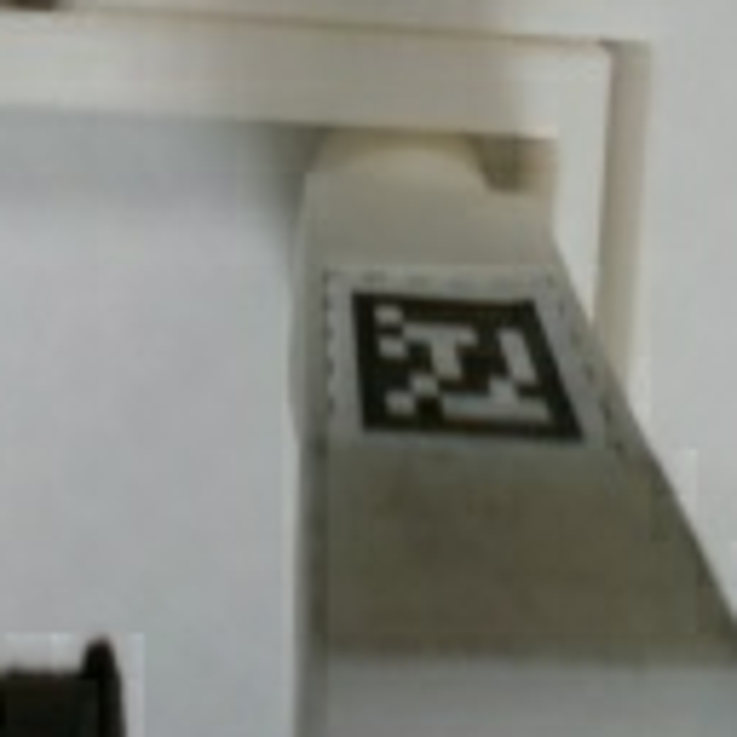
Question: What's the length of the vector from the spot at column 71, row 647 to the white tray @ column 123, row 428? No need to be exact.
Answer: 24 mm.

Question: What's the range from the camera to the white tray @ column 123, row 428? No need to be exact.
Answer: 149 mm.

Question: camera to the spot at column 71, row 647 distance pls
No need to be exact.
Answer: 157 mm.

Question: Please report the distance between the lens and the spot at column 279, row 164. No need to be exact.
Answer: 142 mm.

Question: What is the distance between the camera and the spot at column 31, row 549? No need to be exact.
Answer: 153 mm.

